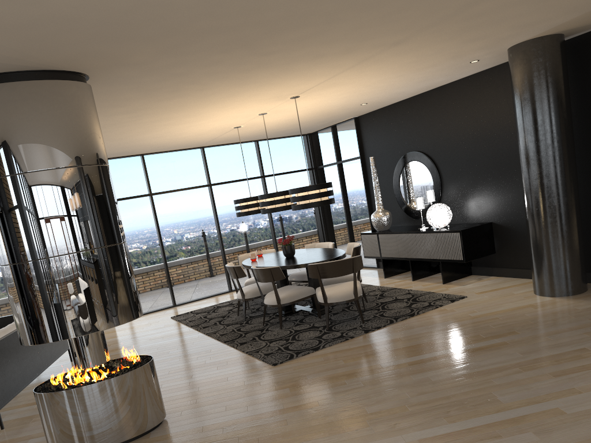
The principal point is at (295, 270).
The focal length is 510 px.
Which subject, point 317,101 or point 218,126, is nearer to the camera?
point 317,101

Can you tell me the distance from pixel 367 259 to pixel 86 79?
6.62m

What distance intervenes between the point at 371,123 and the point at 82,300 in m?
6.36

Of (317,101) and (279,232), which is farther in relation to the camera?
(279,232)

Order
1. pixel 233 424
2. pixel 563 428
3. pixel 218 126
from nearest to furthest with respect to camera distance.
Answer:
1. pixel 563 428
2. pixel 233 424
3. pixel 218 126

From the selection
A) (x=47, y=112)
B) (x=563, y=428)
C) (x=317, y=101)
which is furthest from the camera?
(x=317, y=101)

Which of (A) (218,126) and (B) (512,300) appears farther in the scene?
(A) (218,126)

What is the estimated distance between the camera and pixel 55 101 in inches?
138

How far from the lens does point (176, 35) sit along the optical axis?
325 cm

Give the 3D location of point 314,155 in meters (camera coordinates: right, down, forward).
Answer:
(0.39, -2.32, 10.27)

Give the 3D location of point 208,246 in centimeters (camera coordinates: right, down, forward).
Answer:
(-161, -45, 946)

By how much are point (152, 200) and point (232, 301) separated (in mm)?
2273

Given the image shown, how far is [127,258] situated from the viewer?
3917 millimetres

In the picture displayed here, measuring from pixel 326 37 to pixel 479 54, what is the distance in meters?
2.47

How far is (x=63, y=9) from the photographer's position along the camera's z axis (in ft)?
8.46

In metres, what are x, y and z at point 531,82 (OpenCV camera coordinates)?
(2.46, -1.96, 5.30)

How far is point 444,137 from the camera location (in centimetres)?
735

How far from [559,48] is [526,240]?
233 cm

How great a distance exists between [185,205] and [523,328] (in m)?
6.29

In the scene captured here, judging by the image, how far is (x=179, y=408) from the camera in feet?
14.3

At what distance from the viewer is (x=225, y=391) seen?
4573 mm

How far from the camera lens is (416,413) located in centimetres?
351

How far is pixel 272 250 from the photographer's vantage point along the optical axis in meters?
8.20
